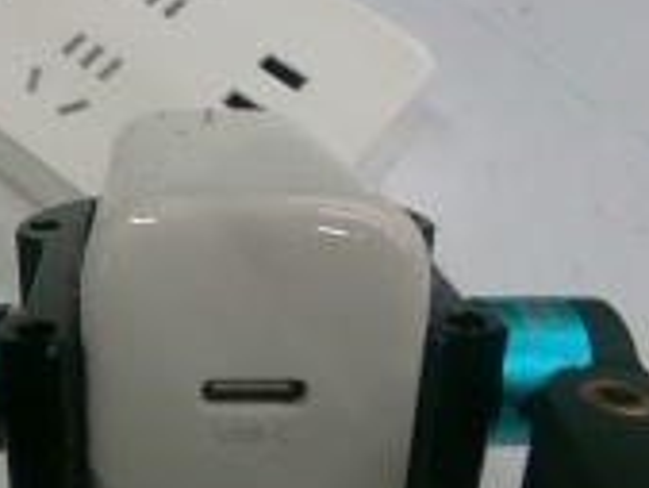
(1) distance camera the charger at [240, 432]
Solution: Around 8.5 centimetres.
(2) I'm wondering how far the charger at [240, 432] is from pixel [71, 286].
Solution: Around 2.6 centimetres.
(3) Tell me if pixel [71, 286] is beyond 4 centimetres from the camera. Yes or no?
Solution: Yes.
(4) Depth of pixel [359, 459] from the viewer?
Solution: Around 8.8 centimetres.
